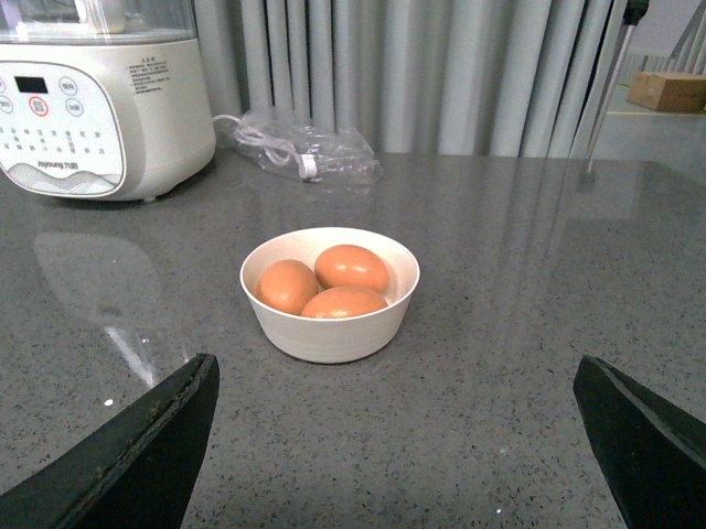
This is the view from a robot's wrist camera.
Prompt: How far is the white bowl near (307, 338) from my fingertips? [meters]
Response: Approximately 0.17 meters.

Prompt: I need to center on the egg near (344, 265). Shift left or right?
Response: Hmm, left.

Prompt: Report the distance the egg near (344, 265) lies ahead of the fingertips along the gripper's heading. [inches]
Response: The egg near (344, 265) is 8 inches ahead.

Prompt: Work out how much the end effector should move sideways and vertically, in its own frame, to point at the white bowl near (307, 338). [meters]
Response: The gripper should go 0.04 meters to the left and 0.10 meters down.

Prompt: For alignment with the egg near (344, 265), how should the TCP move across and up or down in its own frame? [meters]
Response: The in-plane displacement from the gripper axis to the egg near (344, 265) amounts to 0.02 meters to the left and 0.09 meters down.

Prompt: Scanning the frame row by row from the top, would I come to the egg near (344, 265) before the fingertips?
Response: Yes.

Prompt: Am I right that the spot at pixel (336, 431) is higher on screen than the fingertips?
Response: No.

